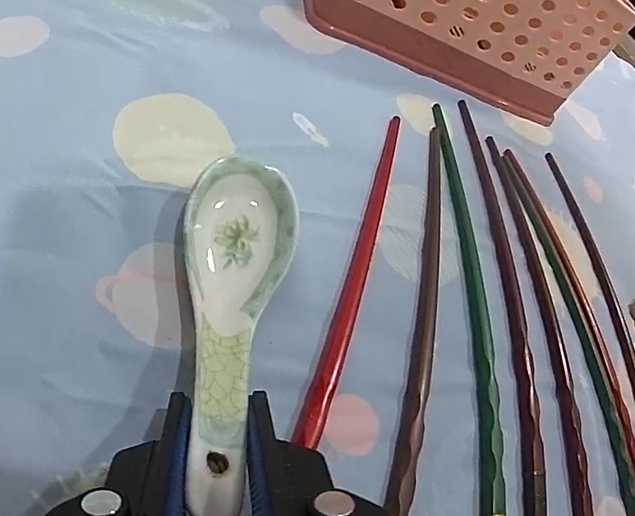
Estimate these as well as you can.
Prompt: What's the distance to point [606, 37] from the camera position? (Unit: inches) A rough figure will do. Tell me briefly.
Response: 10 inches, roughly.

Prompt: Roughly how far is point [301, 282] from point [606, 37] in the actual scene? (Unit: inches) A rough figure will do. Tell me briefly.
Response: 10 inches

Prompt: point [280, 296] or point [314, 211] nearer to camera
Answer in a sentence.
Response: Point [280, 296] is the nearer one.

